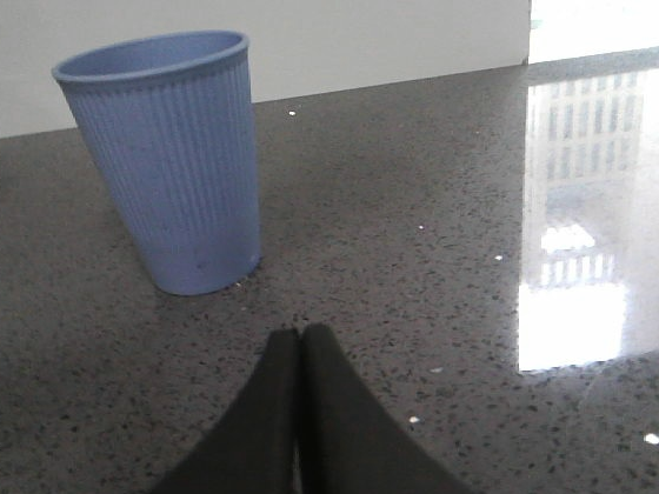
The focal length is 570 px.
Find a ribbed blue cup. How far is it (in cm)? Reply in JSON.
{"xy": [162, 108], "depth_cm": 21.9}
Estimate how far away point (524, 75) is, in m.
0.501
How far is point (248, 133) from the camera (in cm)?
25.0
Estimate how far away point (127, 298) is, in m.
0.279
